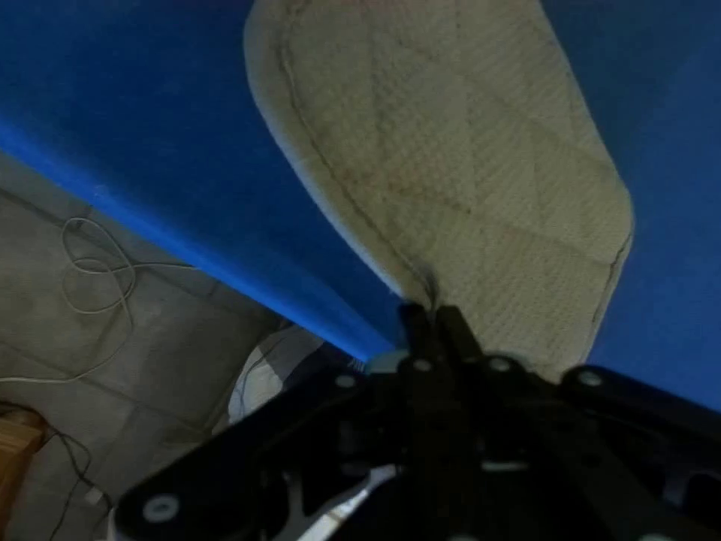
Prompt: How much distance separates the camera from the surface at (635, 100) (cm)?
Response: Around 31.0 centimeters.

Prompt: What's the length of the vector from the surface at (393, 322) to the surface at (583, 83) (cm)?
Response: Just about 16.5 centimeters.

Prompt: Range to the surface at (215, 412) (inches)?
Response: 53.6 inches.

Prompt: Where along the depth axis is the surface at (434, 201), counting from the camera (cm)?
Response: It's roughly 17.4 centimeters from the lens.

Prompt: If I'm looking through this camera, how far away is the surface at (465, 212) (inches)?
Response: I'd estimate 7.2 inches.

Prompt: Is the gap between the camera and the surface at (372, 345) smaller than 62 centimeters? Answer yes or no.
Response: yes

